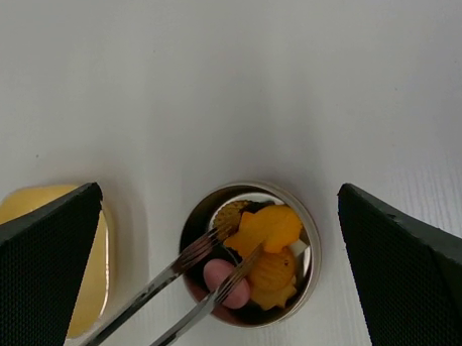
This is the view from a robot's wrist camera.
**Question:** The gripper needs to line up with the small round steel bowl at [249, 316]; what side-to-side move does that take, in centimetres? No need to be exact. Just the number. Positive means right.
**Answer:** 2

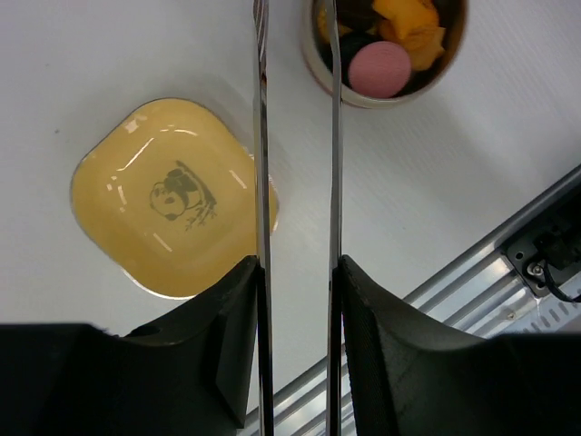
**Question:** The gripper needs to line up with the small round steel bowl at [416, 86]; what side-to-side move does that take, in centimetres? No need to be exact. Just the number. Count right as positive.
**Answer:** 9

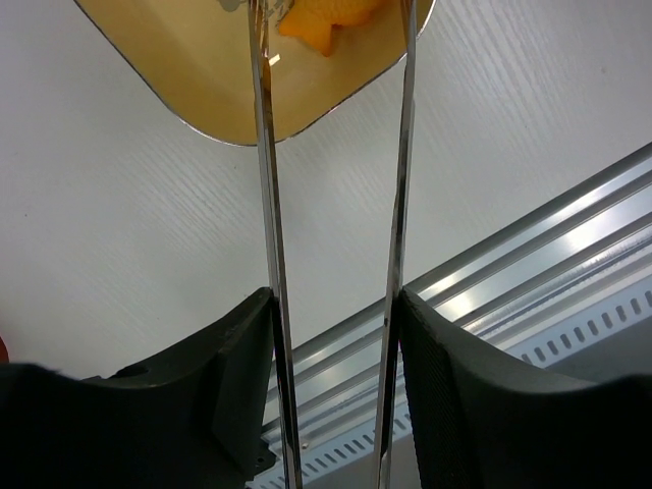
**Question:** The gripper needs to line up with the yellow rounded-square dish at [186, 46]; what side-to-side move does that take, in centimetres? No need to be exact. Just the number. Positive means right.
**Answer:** -8

